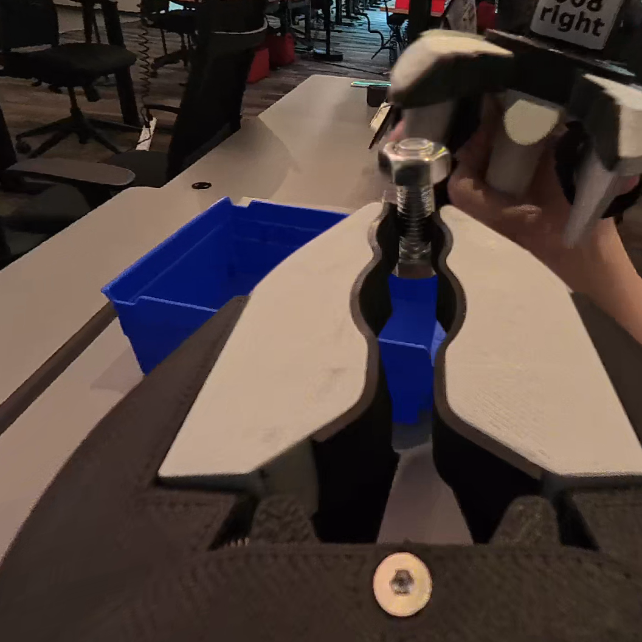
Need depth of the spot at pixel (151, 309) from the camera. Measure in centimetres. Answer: Around 44.8 cm.
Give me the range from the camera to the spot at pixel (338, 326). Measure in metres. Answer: Somewhere near 0.090 m.
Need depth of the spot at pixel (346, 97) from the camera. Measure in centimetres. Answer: It's about 157.3 cm away.
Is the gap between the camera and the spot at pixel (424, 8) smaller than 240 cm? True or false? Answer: True
